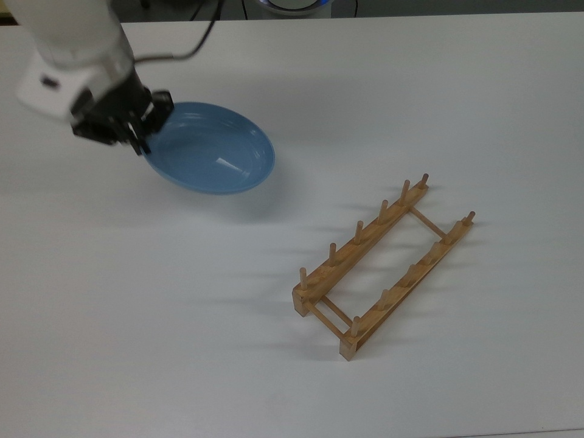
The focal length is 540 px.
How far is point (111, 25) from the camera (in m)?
0.546
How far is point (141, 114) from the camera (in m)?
0.691
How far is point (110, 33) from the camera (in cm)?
54.5
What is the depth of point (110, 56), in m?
0.558
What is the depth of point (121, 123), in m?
0.692
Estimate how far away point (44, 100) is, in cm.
54.8
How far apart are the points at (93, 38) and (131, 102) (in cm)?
11.3
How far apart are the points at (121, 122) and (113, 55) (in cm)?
14.5
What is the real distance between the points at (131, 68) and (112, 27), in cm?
7.2
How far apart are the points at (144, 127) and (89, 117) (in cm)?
7.7
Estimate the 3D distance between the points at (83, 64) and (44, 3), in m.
0.079
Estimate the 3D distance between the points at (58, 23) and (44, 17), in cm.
1.2
